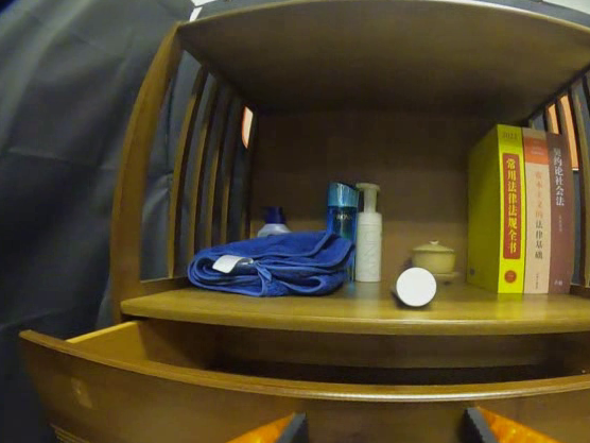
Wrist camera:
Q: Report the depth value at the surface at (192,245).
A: approximately 50.7 cm
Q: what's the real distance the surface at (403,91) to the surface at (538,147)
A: approximately 26.4 cm
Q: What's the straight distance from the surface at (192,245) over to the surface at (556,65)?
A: approximately 61.4 cm
